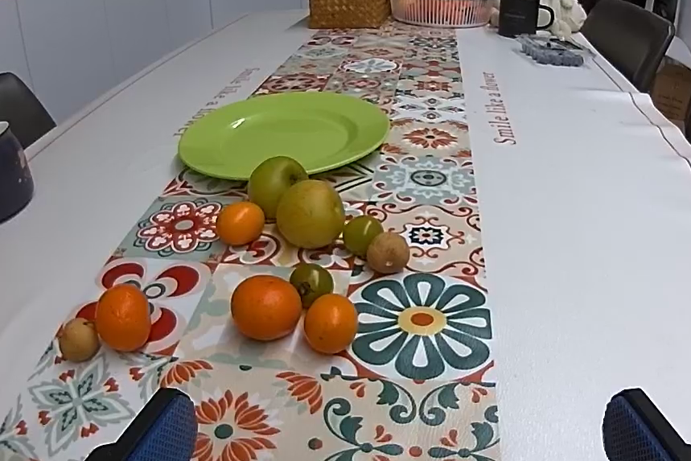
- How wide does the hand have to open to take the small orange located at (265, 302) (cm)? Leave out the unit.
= 4.2
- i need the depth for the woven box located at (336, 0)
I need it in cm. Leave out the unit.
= 98.2
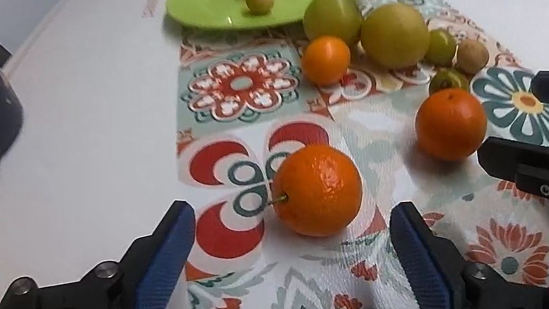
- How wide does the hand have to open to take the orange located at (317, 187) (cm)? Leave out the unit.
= 3.8
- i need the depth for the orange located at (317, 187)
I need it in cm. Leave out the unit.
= 12.8
